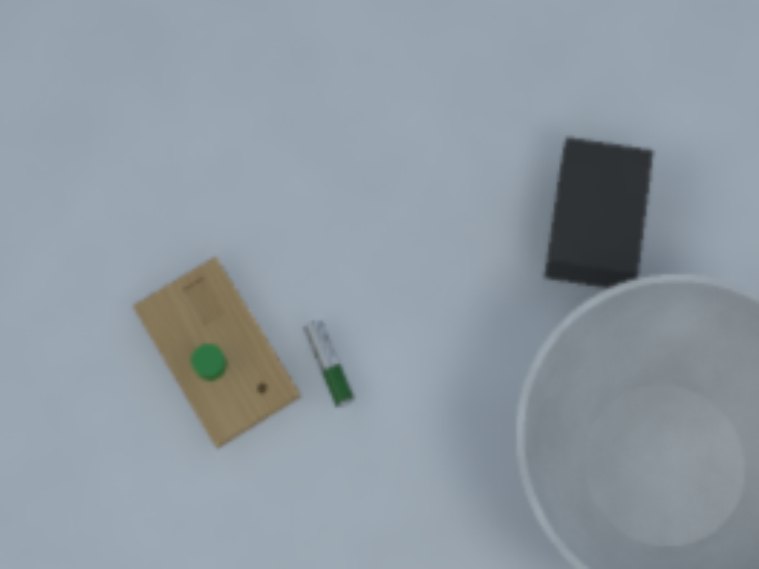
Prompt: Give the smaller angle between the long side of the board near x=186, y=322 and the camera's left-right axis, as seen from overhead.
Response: 58 deg.

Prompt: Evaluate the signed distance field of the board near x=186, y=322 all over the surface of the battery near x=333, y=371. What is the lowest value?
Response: 13 millimeters.

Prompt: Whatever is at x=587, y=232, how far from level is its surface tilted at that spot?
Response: 0 deg.

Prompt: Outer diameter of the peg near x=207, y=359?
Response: 17 millimeters.

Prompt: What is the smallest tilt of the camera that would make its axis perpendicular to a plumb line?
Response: 74 deg.

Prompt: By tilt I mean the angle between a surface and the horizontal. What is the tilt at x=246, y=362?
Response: 0 deg.

